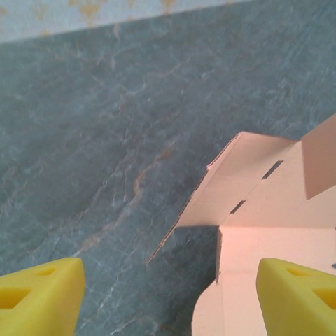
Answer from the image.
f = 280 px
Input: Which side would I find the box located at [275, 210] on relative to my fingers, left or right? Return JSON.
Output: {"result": "right"}
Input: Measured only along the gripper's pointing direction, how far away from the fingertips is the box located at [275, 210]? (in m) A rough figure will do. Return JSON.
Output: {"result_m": 0.13}
